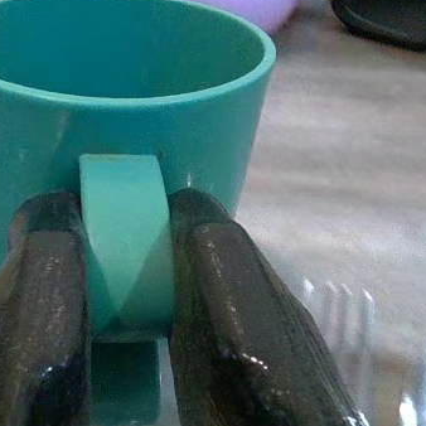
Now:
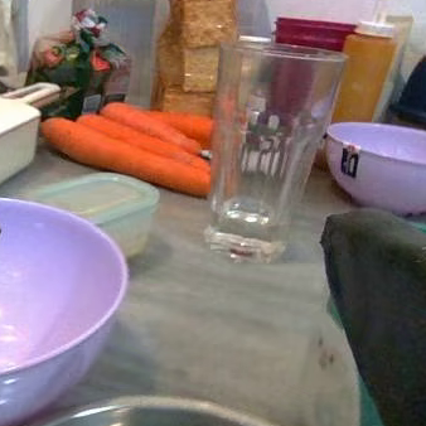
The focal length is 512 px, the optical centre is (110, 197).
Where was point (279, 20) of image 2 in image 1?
out of view
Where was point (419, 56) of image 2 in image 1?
out of view
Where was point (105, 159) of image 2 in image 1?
out of view
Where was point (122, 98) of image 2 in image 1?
out of view
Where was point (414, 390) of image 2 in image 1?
on the gripper
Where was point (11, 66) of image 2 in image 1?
out of view
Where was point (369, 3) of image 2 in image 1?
out of view
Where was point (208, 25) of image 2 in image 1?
out of view
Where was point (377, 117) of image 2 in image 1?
out of view
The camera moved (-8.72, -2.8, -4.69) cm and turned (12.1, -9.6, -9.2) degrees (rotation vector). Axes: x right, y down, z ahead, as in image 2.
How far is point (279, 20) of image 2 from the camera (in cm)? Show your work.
In image 1: out of view, so can't triangulate
Estimated depth ≈ 59.8 cm
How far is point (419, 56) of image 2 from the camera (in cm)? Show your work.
In image 1: out of view, so can't triangulate
Estimated depth ≈ 55.2 cm
